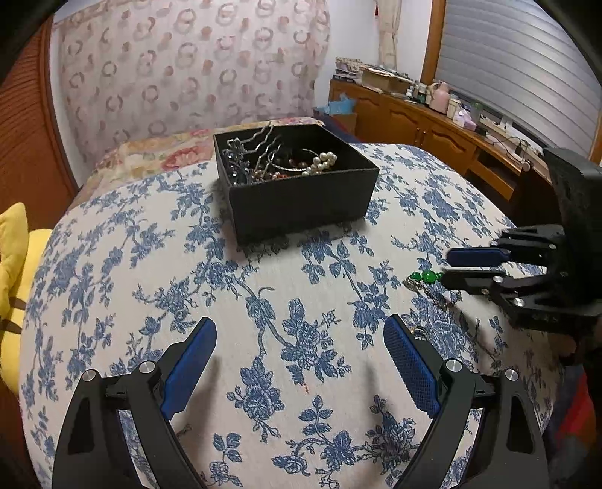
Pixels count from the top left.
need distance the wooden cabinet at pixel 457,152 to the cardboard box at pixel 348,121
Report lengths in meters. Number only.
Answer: 0.941
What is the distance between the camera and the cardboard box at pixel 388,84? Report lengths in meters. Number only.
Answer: 1.249
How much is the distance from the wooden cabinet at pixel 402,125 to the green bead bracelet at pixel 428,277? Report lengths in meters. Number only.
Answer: 1.562
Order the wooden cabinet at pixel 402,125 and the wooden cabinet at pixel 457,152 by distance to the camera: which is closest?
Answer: wooden cabinet at pixel 457,152
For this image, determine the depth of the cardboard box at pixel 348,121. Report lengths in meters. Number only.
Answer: 1.628
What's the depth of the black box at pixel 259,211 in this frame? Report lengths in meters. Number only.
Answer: 0.169
